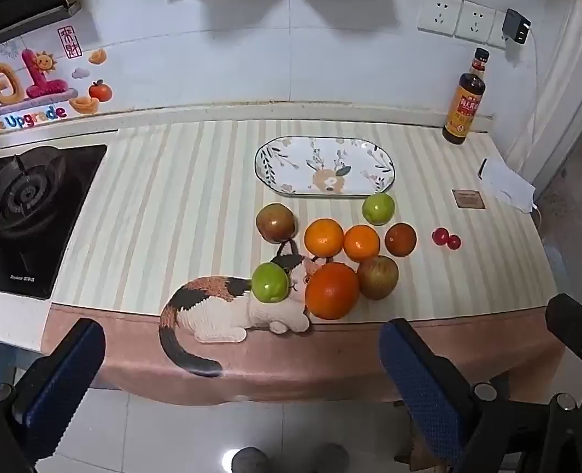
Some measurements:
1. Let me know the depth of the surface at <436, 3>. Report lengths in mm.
Roughly 501 mm
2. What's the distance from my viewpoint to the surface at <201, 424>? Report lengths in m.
Roughly 1.041 m
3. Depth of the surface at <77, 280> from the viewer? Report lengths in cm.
Roughly 50.7 cm
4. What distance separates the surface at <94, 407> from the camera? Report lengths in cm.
Roughly 101.9 cm
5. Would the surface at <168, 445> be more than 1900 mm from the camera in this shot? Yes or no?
No
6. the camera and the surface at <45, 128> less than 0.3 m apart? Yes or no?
No
